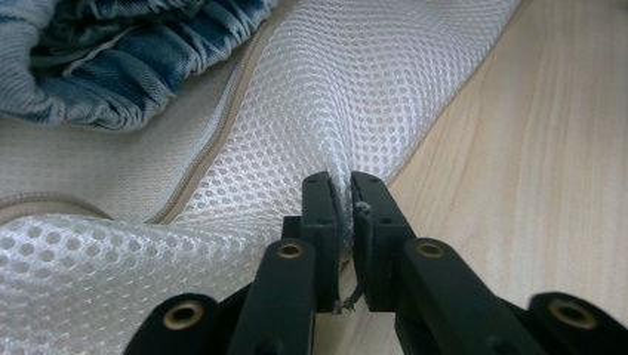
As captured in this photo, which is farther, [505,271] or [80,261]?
[505,271]

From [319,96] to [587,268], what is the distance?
0.365 feet

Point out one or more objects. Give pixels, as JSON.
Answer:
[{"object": "mesh", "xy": [348, 111]}, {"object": "crumpled blue denim garment", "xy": [126, 67]}]

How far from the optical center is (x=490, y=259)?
0.111 metres

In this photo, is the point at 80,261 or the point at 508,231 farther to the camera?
the point at 508,231

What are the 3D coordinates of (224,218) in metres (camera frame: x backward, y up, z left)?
(-0.094, -0.012, 0.026)

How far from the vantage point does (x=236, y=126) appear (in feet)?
0.328

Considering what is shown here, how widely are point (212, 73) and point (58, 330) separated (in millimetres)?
87

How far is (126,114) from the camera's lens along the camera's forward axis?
103 mm

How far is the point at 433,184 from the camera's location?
0.121m

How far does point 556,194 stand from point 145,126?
0.501ft

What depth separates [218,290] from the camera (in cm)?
8.6

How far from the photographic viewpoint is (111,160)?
0.103 m

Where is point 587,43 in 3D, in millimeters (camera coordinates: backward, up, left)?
(-156, 65, -135)

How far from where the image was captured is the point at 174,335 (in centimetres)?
4.7

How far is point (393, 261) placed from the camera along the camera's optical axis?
0.228 feet

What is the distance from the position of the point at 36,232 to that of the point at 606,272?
17.5 cm
